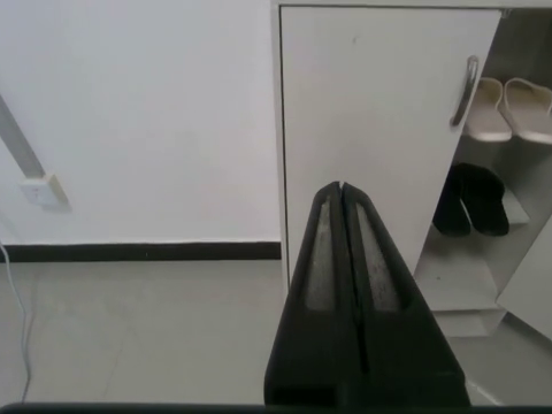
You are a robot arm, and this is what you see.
> If a sheet slid horizontally across the camera's lens and covered the wall outlet before the handle, which side did it come in from, right or left?
left
> Which direction, left or right, would a camera pan that heads away from the wall outlet?
right
> Would a student be correct in claiming the camera is closer to the wall outlet than to the handle?
no
> To put the handle dead centre, is aiming the camera a bit more to the right the correct fix?
yes
> Working up from the photo's lower edge, would the wall outlet be met later than the handle?
no
